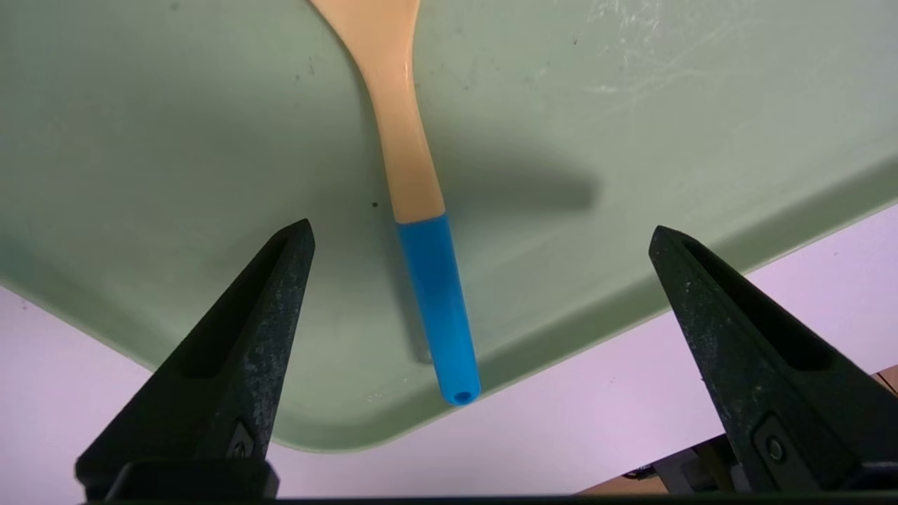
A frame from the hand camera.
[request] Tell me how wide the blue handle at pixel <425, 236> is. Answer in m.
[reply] 0.013 m
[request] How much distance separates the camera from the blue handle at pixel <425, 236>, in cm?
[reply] 12.1 cm
